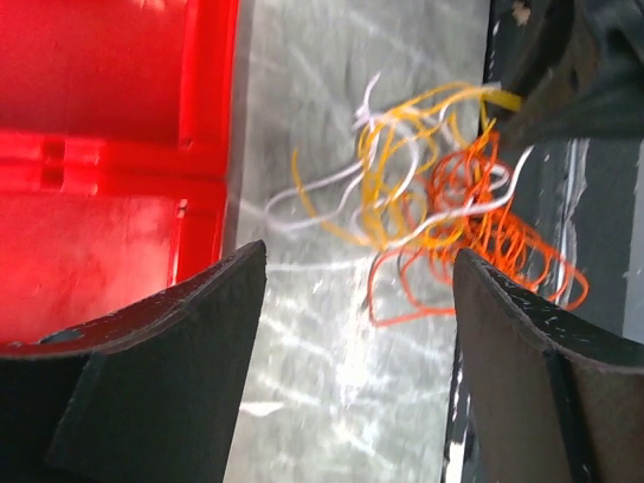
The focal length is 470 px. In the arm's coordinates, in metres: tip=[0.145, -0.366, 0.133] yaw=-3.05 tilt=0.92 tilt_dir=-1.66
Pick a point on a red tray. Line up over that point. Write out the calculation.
Red tray: at (120, 4)
Where the gripper would land: (320, 235)
Offset right in the picture ≈ -0.104 m
Offset up in the picture ≈ 0.120 m
Picture right, in the arm's axes = (cos(yaw), sin(yaw)) = (cos(-3.05), sin(-3.05)) = (-0.996, -0.091)
Picture up, in the arm's axes = (-sin(yaw), cos(yaw)) = (0.091, -0.996)
Move = offset right · picture right + offset up · picture up = -0.104 · (-0.996, -0.091) + 0.120 · (0.091, -0.996) = (0.115, -0.110) m
Goal = tip + move = (0.145, -0.366) + (0.115, -0.110) = (0.260, -0.476) m
Distance to move = √(0.115² + (-0.110)²) = 0.159 m
Lined up before the move (within 0.02 m)? 0.159 ≥ 0.02, so no
